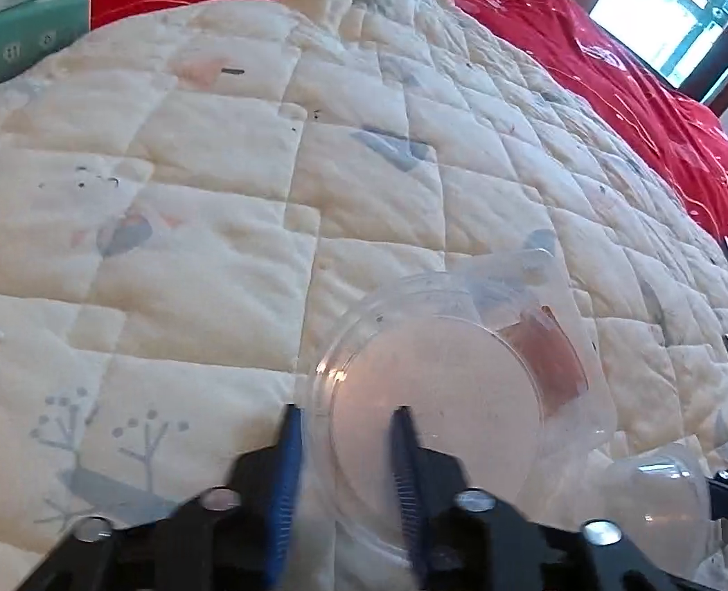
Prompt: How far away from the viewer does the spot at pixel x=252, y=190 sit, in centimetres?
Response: 17.7 centimetres

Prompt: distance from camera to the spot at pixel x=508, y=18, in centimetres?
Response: 65.8 centimetres

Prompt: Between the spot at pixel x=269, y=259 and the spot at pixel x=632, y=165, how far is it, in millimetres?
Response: 430 millimetres

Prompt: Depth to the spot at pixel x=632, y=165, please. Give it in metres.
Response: 0.394 metres

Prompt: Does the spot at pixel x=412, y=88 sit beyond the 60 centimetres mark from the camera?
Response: no

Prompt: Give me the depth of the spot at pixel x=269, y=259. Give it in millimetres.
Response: 161 millimetres

